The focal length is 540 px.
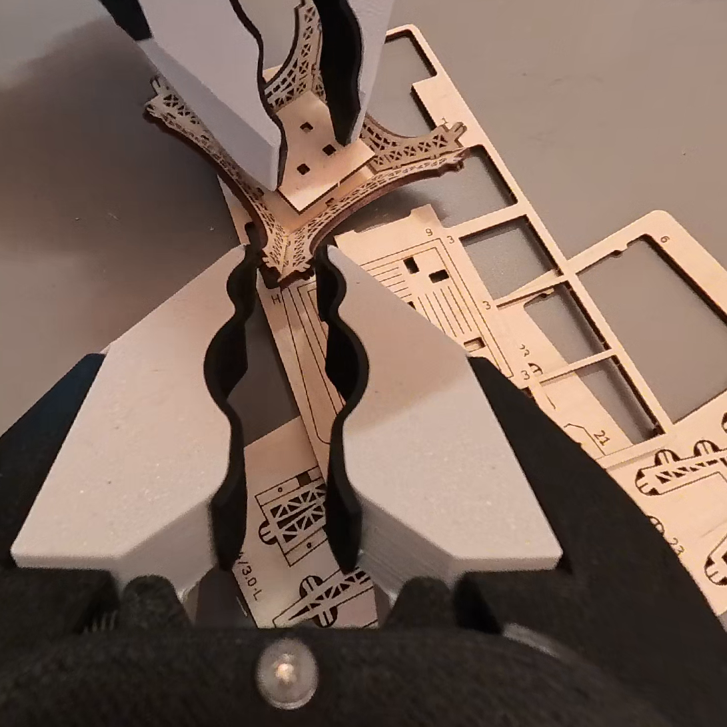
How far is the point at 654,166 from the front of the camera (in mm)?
186

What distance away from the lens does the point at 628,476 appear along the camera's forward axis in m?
0.158

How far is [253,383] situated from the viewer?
0.158m

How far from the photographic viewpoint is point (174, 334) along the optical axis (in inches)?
3.70

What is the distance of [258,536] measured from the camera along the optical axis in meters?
0.146

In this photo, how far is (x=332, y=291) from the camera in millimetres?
117

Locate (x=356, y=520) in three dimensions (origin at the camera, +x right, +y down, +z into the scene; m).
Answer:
(-0.002, 0.020, 0.074)

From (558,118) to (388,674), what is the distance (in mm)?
188

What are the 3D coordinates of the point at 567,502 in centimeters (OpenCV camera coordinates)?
(2.5, 1.7, 7.7)

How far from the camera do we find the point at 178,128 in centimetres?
15.8

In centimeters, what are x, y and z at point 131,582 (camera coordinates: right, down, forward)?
(-2.6, 2.4, 6.0)

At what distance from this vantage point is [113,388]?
0.082 m

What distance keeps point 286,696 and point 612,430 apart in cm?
12.7

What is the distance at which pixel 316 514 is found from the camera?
0.149 meters
